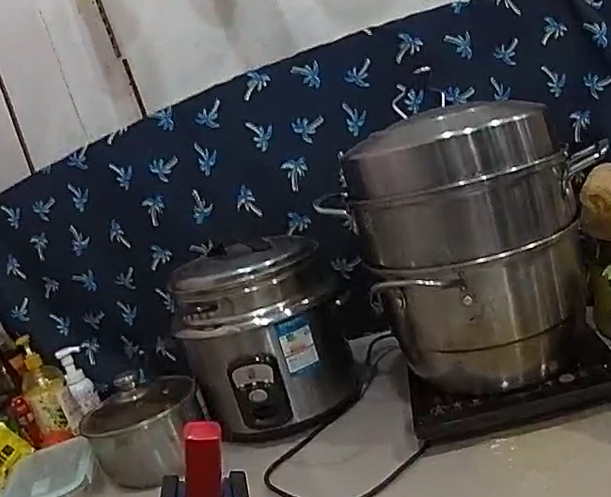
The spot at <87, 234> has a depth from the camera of 1.074 meters.
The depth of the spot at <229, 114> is 0.987 meters.
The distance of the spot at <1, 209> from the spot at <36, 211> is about 0.086 meters.
